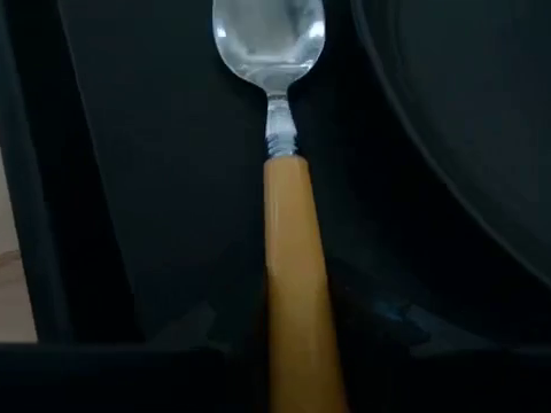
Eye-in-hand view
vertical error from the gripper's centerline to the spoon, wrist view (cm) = 7.2 up
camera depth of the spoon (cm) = 14.0
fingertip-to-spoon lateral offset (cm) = 0.9 left
